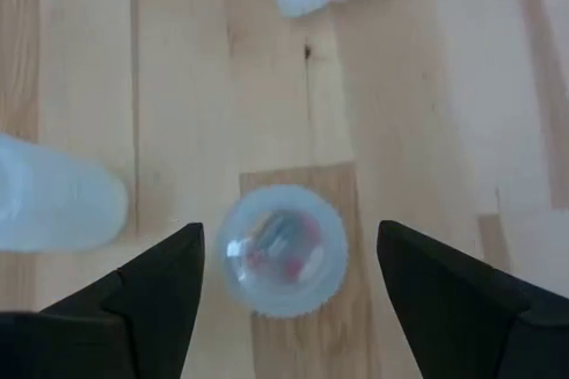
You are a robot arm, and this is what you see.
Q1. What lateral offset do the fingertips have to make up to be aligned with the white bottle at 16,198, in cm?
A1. left 7.2 centimeters

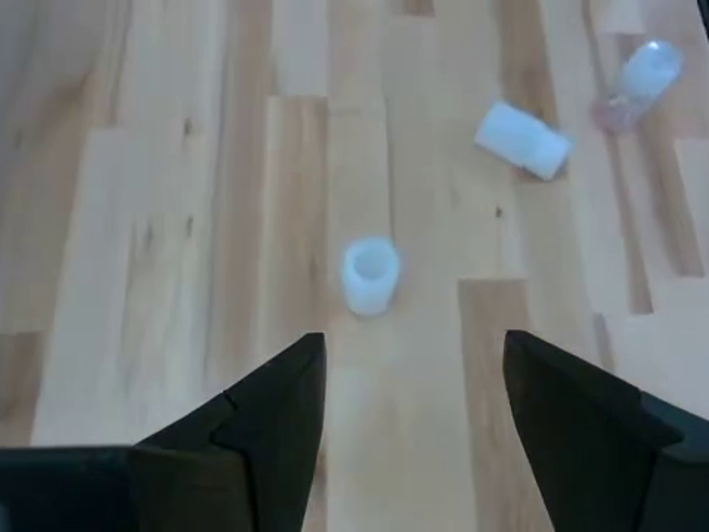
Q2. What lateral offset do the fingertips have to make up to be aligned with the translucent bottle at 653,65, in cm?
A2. right 17.6 centimeters

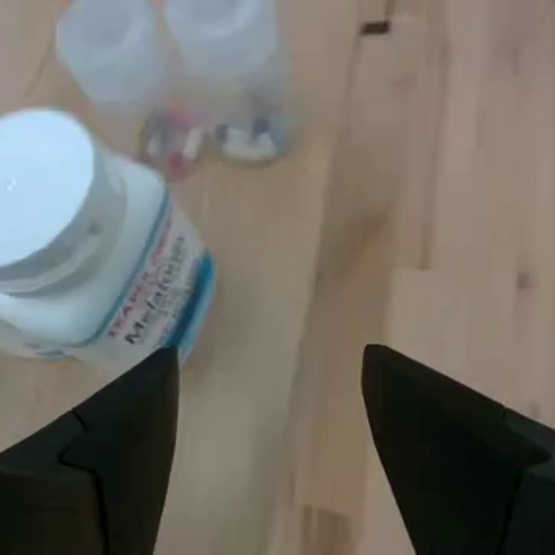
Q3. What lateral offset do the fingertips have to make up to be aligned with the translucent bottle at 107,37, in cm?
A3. left 4.7 centimeters

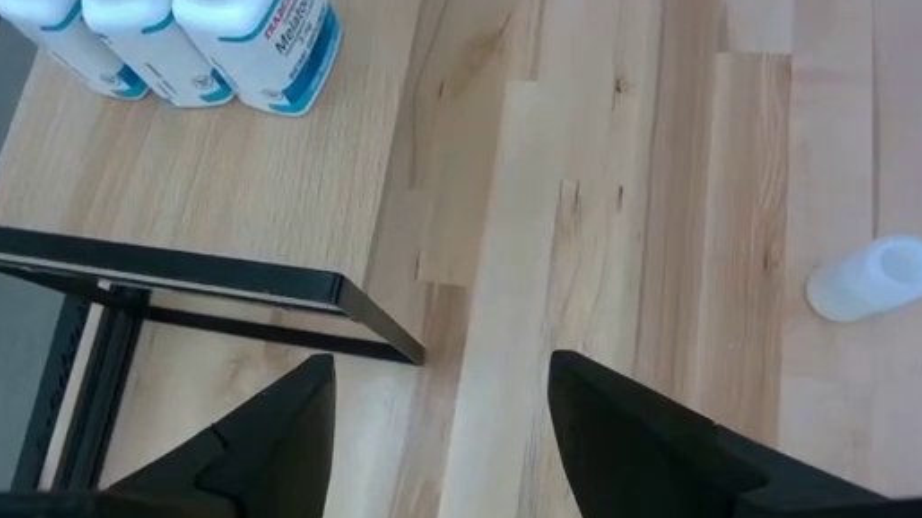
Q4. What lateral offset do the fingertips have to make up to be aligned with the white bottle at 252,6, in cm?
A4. left 5.7 centimeters

